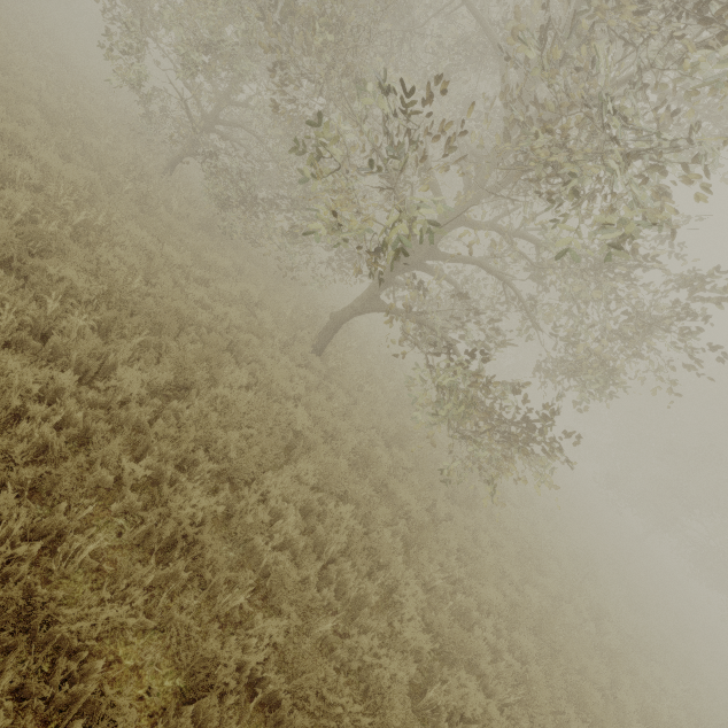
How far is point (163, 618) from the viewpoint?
11.8ft

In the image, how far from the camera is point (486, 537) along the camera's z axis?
8816mm

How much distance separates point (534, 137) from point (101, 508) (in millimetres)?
6561

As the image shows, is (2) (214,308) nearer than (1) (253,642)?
No

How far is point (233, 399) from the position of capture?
6.05 m

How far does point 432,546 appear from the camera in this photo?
710 centimetres

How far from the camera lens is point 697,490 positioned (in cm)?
2352

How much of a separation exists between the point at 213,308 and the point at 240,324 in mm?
708

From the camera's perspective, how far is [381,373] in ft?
44.8

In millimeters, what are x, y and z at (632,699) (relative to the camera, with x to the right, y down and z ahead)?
(5786, 7249, 7902)

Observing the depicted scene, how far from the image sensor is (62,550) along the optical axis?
3231mm

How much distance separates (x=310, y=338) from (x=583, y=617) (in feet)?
37.1

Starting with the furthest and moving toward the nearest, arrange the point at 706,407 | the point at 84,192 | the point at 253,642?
the point at 706,407
the point at 84,192
the point at 253,642

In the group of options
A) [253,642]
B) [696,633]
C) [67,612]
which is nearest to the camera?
[67,612]

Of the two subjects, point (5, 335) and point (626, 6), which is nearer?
point (626, 6)

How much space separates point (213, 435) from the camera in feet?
17.6

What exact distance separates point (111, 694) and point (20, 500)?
1771 mm

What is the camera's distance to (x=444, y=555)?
7.39 m

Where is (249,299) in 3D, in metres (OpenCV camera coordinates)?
(-3.26, -1.85, 10.51)

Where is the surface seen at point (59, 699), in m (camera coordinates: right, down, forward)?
(-2.20, 2.43, 2.66)

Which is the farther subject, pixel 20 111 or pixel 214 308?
pixel 20 111

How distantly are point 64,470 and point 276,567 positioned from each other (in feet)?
8.49
